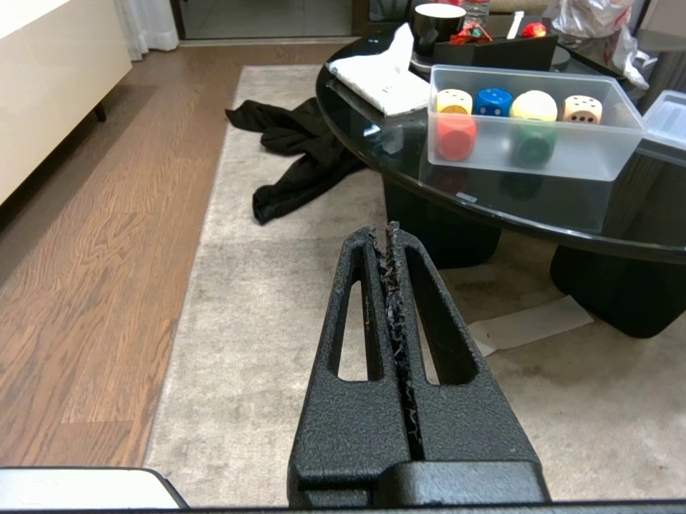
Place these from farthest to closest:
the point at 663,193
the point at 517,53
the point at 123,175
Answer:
1. the point at 123,175
2. the point at 517,53
3. the point at 663,193

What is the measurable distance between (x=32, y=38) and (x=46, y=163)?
378 millimetres

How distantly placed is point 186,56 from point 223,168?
1.036m

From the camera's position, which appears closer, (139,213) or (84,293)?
(84,293)

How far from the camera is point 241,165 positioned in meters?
1.408

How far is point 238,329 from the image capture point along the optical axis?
0.938 meters

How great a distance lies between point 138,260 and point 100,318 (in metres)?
0.181

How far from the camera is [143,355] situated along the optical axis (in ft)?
2.925

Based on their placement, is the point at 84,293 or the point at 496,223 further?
the point at 84,293

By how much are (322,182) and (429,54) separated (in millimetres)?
525

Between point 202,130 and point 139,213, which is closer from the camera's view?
point 139,213

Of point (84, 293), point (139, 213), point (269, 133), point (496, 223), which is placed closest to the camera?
point (496, 223)

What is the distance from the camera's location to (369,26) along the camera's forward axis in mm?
2364

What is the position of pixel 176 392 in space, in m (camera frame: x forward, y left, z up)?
(0.833, 0.294, -0.240)

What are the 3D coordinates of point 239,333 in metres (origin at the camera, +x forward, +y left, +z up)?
(0.932, 0.203, -0.151)

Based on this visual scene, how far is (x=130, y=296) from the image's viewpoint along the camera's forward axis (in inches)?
39.72

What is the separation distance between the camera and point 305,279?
1.046 m

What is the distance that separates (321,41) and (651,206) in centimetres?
201.2

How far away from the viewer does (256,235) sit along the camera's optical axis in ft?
3.815

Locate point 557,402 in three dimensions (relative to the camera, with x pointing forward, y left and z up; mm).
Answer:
(819, -374, -253)

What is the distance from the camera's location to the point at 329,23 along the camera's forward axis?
2.384 meters

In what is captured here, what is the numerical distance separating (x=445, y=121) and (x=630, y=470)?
2.022ft

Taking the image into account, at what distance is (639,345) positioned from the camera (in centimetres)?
90.8
